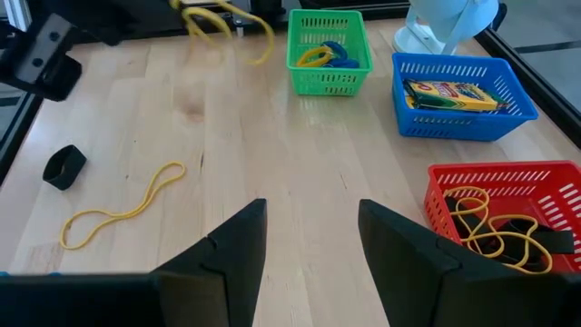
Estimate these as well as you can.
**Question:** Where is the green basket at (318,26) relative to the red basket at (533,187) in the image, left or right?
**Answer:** Left.

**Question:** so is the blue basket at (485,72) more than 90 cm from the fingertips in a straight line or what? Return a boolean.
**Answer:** False

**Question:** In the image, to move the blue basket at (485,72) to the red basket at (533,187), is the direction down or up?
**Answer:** Down.

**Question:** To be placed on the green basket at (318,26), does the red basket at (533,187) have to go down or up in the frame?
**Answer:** Up.

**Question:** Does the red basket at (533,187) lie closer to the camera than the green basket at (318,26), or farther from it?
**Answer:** Closer.

